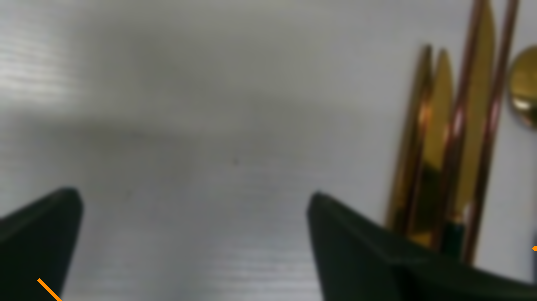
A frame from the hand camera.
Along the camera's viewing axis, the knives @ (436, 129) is 21.8 centimetres out.
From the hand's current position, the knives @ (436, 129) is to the right.
